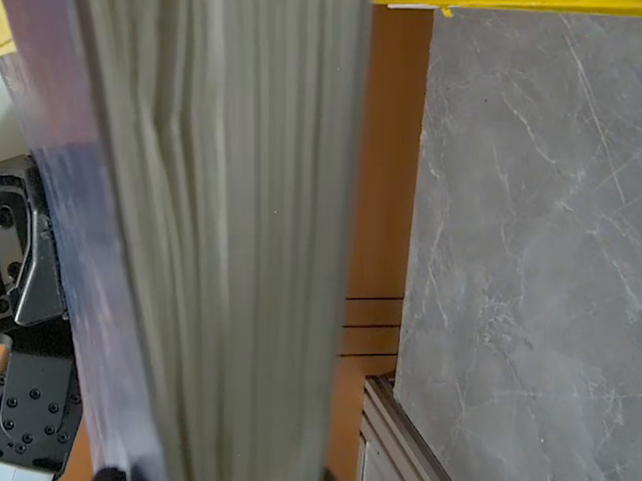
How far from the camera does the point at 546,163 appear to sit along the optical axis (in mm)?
477

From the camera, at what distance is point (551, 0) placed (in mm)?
187

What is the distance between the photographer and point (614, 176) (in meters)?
0.420

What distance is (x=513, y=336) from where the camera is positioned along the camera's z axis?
20.71 inches

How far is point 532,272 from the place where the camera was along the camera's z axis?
0.501 m

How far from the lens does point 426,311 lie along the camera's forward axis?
2.181ft

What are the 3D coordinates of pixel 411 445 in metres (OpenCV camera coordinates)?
(0.088, 0.200, 0.703)

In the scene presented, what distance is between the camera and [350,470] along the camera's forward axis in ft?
2.848

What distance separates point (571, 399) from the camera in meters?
0.468

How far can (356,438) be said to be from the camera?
33.62 inches
